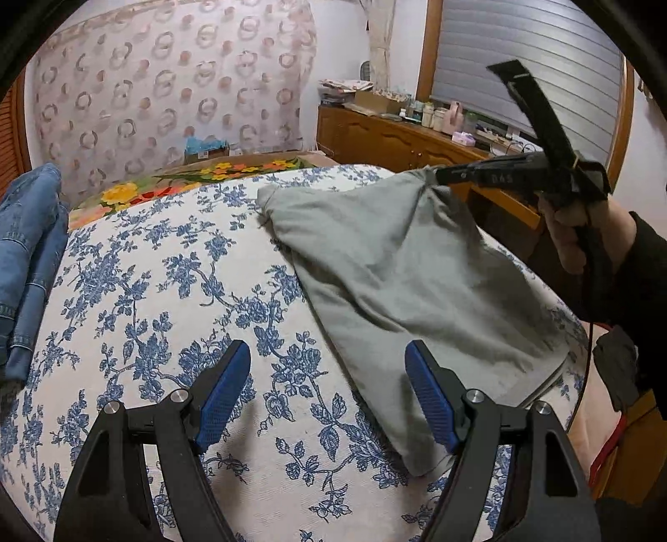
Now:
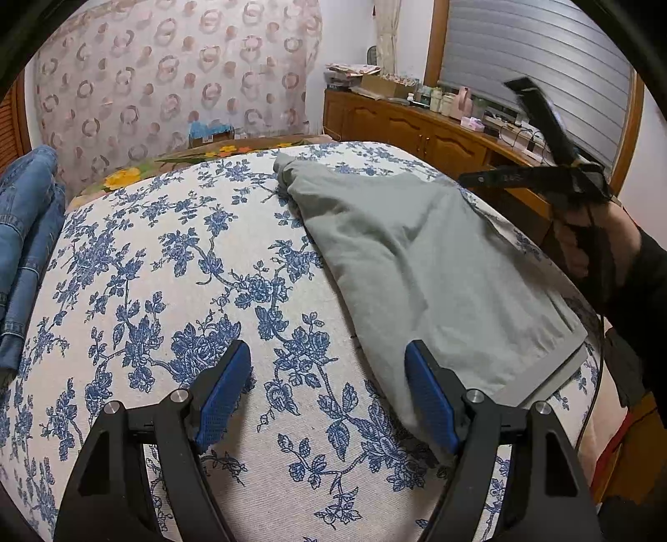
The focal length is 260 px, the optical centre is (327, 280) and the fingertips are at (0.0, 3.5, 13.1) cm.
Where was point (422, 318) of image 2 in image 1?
[405, 336]
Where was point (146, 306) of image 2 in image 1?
[154, 325]
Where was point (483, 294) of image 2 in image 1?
[464, 314]
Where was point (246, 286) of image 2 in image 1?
[245, 308]
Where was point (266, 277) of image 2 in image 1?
[263, 300]
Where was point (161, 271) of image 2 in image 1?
[166, 292]
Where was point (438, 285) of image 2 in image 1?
[421, 305]
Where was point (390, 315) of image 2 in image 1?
[375, 334]
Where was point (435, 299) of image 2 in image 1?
[418, 318]
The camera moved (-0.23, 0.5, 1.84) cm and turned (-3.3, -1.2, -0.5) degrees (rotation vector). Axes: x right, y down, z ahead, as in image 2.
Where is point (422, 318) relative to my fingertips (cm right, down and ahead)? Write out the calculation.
Match in image 1: (405, 336)
Lens distortion: too large to triangulate
Depth by eye ≈ 14.0 cm
Right of the camera ≈ 5.5 cm
Down from the camera ≈ 2.2 cm
Offset = (right, down, depth) - fingertips = (5.5, 2.2, 14.0) - (0.0, 3.5, 13.1) = (5.5, -1.3, 0.9) cm
Would the fingertips close on that exact spot? no
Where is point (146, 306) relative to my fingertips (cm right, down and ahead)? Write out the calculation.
Match in image 1: (154, 325)
Lens distortion: large, but it has little effect on this depth
With the camera's turn undone = (154, 325) rotated by (3.3, 1.2, 0.5) degrees = (163, 308)
Disparity in x = 163 - 146 = 17 px
Pixels from centre = 163 - 327 = -164 px
Depth = (focal length × move right - pixels from centre × move ahead) / disparity = (260 × (-0.23) - (-164) × 1.84) / 17 = (-59.8 - (-301.76)) / 17 = 241.96 / 17 = 14.2 cm
Right of the camera ≈ -12.0 cm
Down from the camera ≈ 1.7 cm
Offset = (right, down, depth) - fingertips = (-12.0, 1.7, 14.2) - (0.0, 3.5, 13.1) = (-12.0, -1.8, 1.1) cm
Would the fingertips close on that exact spot? no
